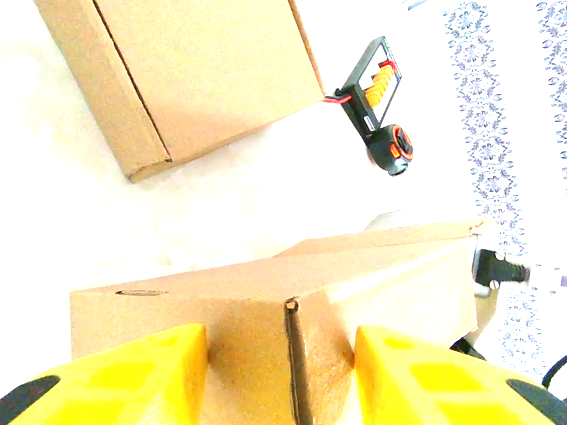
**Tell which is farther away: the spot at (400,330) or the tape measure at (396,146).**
the tape measure at (396,146)

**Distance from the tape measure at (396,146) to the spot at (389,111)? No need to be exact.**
around 12 centimeters

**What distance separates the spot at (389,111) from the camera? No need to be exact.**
around 50 centimeters

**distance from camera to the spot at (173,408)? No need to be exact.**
around 7 centimeters

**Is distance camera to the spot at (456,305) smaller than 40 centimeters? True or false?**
true

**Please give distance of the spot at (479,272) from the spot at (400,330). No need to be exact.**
around 14 centimeters

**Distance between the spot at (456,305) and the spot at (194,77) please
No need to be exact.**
around 17 centimeters

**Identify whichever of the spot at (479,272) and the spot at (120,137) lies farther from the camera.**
the spot at (479,272)

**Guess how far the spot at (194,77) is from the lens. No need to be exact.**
around 19 centimeters

